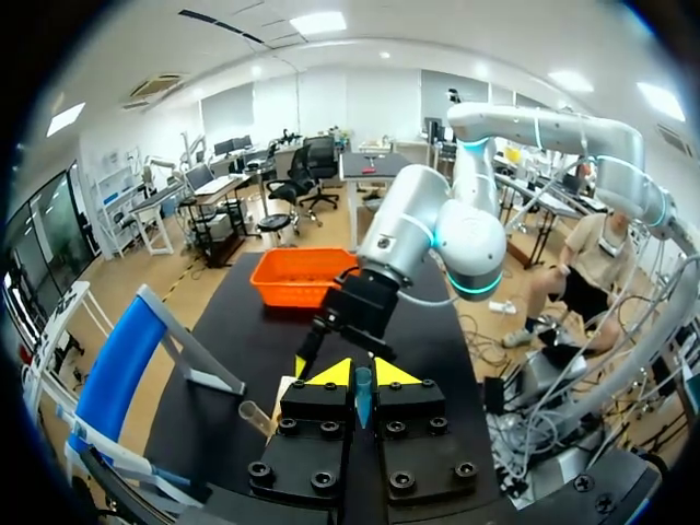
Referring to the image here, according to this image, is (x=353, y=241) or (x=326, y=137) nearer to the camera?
(x=353, y=241)

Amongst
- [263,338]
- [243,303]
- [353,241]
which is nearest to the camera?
[263,338]

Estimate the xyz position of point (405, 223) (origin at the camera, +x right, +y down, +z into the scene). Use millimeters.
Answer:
(60, -69, 311)

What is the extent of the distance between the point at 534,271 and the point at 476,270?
231.3cm

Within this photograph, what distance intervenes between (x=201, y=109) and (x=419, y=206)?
656.2cm

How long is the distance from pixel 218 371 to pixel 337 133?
4.007 m

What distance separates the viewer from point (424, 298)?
0.603 meters

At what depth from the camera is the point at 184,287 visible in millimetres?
1766

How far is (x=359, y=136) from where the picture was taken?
14.220 feet

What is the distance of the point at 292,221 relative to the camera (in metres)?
2.512

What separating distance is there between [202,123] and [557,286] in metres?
6.995

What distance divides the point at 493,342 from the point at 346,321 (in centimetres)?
142.2

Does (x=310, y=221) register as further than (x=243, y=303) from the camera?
Yes

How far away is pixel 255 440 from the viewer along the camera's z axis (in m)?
0.304

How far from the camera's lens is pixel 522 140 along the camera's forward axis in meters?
0.355

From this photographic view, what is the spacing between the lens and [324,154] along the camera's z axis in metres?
2.922

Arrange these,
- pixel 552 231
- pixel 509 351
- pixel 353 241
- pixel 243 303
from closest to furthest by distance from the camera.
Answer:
pixel 243 303
pixel 509 351
pixel 353 241
pixel 552 231

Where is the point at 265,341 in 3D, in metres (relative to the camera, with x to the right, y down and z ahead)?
(-0.222, 0.156, 0.485)

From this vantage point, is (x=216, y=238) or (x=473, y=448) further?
(x=216, y=238)

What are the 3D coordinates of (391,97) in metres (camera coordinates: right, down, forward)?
(0.602, -3.651, 3.784)

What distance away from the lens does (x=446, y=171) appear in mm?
4050

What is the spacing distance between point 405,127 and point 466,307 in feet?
13.984

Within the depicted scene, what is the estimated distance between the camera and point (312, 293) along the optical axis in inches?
20.99
